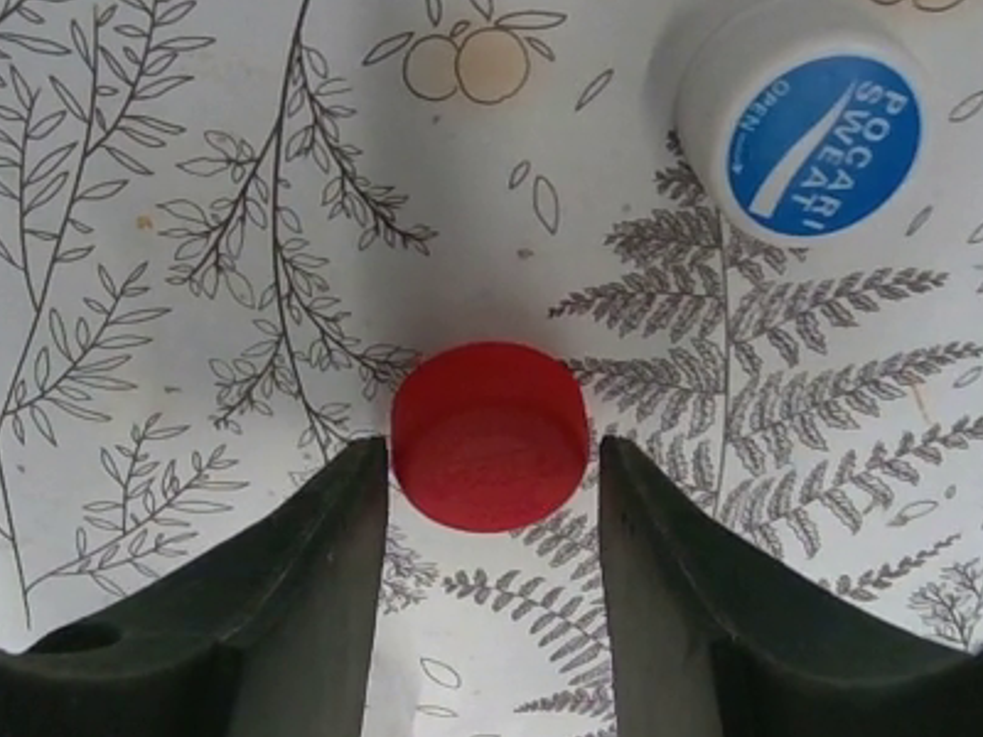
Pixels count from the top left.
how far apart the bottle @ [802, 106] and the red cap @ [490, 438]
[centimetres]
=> The distance of the bottle @ [802, 106] from the red cap @ [490, 438] is about 6.1 cm.
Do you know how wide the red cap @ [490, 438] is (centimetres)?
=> The red cap @ [490, 438] measures 2.9 cm across.
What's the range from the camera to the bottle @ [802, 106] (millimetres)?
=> From where the picture was taken, the bottle @ [802, 106] is about 116 mm away.
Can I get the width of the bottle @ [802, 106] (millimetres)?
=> Measured across, the bottle @ [802, 106] comes to 28 mm.
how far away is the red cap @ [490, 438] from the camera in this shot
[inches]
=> Relative to the camera, the red cap @ [490, 438] sits at a depth of 5.4 in.
